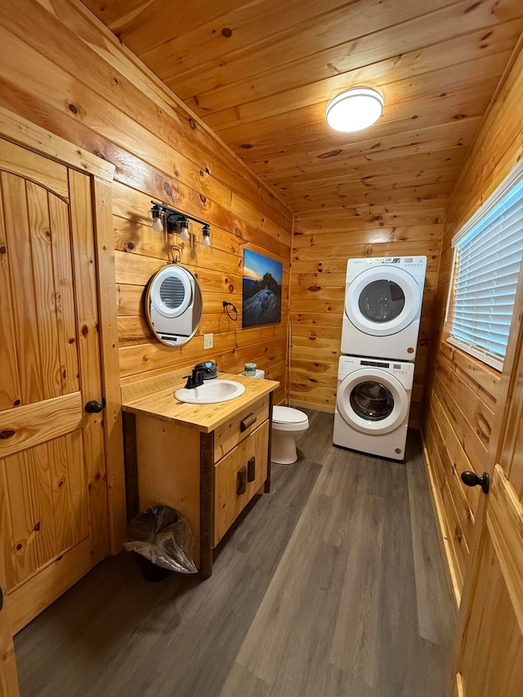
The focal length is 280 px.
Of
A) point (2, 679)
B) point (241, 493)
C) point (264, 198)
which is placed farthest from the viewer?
point (264, 198)

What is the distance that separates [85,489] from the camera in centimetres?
131

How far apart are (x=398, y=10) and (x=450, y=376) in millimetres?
1850

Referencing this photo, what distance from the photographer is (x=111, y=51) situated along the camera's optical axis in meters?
1.22

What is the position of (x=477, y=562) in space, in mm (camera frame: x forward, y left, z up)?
(800, -621, -615)

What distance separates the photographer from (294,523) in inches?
67.9

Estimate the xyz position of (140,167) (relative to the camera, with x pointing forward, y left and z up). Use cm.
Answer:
(140, 61, 91)

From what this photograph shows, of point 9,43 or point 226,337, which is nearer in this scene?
point 9,43

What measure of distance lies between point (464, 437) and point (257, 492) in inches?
52.2

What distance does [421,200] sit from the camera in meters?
2.78

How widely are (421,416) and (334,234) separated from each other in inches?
86.8

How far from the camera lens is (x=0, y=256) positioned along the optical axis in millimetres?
937

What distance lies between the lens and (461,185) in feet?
7.14

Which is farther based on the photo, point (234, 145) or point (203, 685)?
point (234, 145)

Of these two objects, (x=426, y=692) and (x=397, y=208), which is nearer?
(x=426, y=692)

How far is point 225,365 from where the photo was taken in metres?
2.24

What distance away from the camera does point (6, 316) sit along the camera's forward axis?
0.97m

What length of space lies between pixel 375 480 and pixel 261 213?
8.21 feet

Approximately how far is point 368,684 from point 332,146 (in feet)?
9.25

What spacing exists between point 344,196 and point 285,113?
1.35 metres

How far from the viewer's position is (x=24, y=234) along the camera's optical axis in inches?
39.0

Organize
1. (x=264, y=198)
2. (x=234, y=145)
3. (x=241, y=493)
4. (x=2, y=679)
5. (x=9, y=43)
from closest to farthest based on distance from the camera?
1. (x=2, y=679)
2. (x=9, y=43)
3. (x=241, y=493)
4. (x=234, y=145)
5. (x=264, y=198)

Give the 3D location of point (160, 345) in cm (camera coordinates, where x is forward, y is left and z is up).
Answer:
(162, 59, 2)
